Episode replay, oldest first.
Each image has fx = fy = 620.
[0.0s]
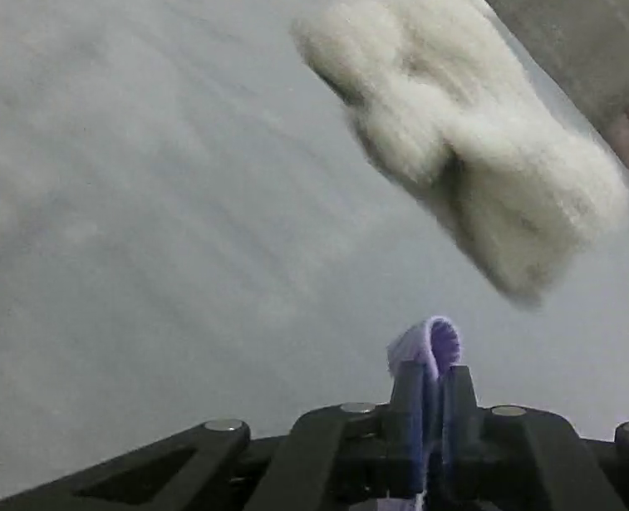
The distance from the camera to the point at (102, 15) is 28 centimeters.
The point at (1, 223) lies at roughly 18 centimeters from the camera.
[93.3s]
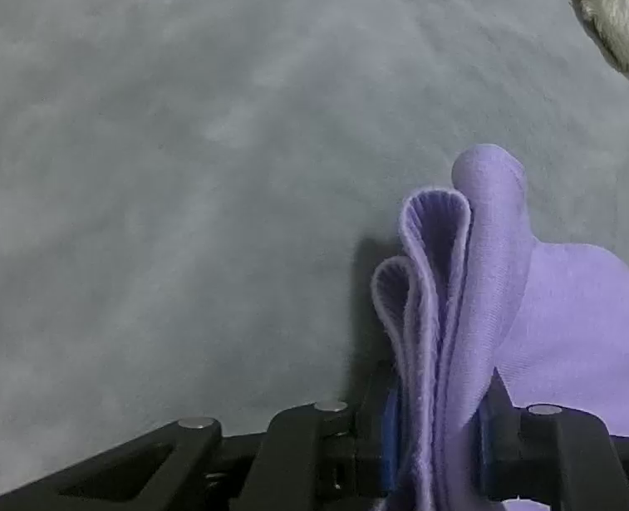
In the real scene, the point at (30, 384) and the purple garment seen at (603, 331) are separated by 16 centimeters, point to point.
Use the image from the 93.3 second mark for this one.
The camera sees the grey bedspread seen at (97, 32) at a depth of 16 centimeters.
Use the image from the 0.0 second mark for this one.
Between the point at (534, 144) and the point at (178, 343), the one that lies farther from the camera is the point at (534, 144).
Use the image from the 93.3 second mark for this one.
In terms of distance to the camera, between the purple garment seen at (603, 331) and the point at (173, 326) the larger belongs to the purple garment seen at (603, 331).
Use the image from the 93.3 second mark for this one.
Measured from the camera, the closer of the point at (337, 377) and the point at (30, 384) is the point at (30, 384).
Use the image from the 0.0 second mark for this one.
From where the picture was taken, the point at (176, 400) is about 20 centimeters away.
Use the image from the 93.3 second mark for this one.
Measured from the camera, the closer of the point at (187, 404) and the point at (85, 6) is the point at (187, 404).
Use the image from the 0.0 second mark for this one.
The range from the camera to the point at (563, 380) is 42 centimeters.
